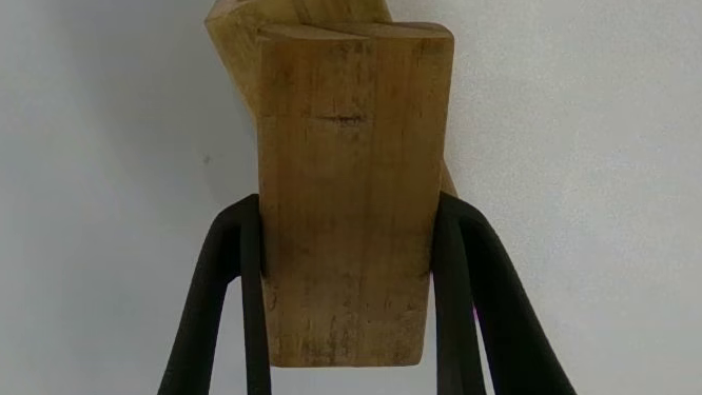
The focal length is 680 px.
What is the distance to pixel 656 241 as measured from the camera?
0.184 meters

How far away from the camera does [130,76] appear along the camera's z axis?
6.29 inches

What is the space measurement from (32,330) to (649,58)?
0.563ft

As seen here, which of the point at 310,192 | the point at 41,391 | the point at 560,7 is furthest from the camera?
the point at 41,391

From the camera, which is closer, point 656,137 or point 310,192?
point 310,192

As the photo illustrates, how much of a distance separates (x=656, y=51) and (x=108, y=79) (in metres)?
0.128

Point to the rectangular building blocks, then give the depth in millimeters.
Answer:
(347, 192), 126 millimeters

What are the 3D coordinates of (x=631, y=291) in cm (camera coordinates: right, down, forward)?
(7.4, 2.5, 18.7)

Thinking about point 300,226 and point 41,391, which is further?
point 41,391

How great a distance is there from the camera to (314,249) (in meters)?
0.130

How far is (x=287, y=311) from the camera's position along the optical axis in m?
0.135

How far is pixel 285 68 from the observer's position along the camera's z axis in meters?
0.117

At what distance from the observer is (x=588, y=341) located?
191 mm

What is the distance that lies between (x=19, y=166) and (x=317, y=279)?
85 millimetres

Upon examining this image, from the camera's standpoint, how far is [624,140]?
0.173 m

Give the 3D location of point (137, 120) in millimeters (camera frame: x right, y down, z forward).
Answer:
(-52, -19, 164)

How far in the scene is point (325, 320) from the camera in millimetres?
137
